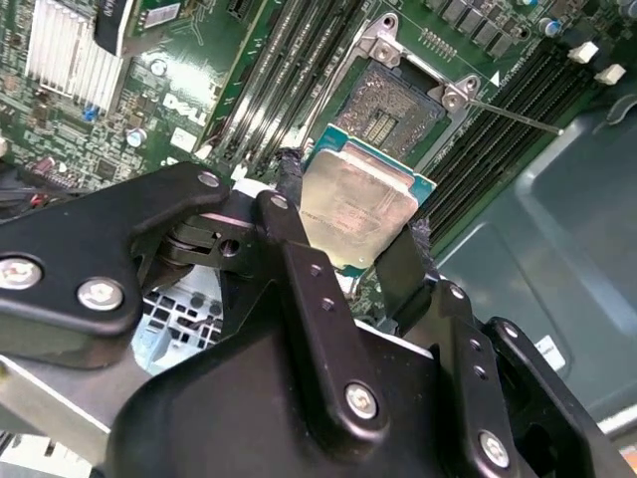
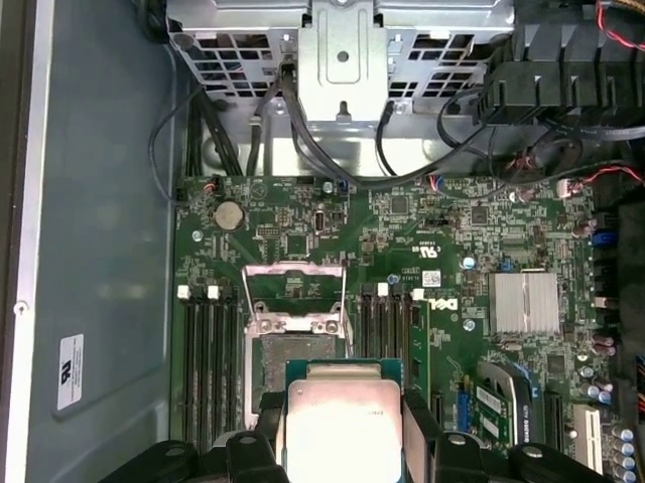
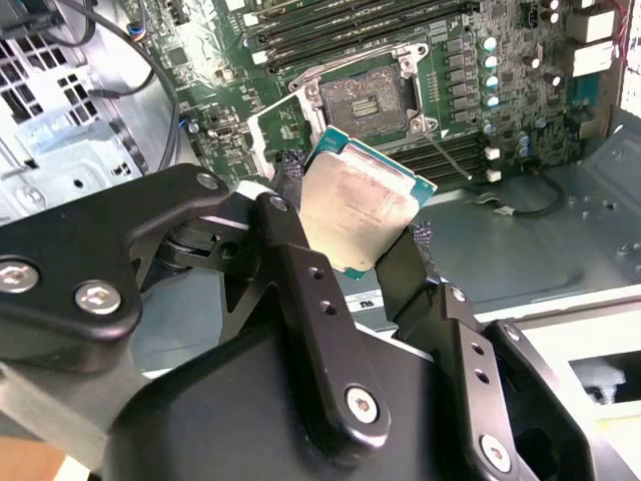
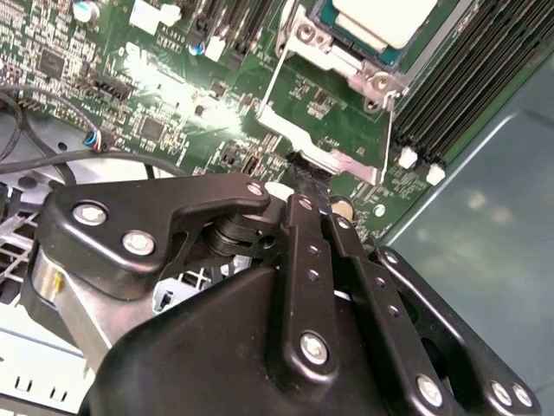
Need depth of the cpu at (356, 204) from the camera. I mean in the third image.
5.6 in
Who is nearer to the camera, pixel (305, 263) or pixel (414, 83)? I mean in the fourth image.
pixel (305, 263)
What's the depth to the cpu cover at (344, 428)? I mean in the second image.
5.7 in
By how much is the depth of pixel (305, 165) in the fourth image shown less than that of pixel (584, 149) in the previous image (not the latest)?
5.8 in
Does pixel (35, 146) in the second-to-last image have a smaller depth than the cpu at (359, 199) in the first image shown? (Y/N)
N
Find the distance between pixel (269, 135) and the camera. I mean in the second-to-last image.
12.5 in
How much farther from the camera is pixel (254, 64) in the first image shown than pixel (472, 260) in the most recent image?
1.6 in
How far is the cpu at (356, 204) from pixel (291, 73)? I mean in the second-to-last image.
7.3 in
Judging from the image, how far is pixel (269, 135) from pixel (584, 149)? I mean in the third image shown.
9.9 in
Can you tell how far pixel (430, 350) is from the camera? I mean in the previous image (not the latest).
4.0 in
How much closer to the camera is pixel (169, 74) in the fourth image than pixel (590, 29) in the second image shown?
1.4 in
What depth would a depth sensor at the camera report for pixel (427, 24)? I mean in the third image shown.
10.5 in
